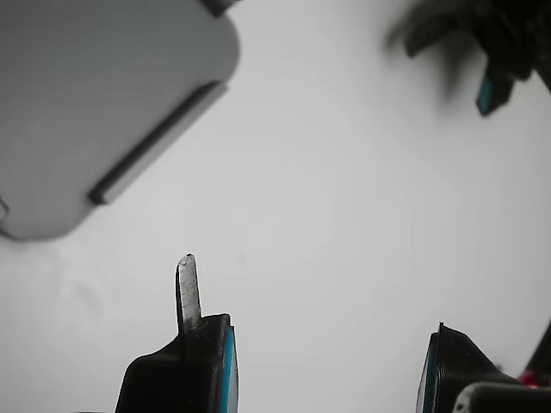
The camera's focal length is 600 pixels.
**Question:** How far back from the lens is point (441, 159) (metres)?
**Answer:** 0.483 metres from the camera.

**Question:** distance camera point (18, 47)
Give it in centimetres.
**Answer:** It's about 25.6 centimetres away.

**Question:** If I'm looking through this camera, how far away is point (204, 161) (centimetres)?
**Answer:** I'd estimate 36.6 centimetres.

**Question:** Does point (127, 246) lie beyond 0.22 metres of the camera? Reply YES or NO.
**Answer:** YES.

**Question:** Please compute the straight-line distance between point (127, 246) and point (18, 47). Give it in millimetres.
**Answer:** Estimated: 138 millimetres.

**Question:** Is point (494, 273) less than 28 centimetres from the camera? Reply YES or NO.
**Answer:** NO.

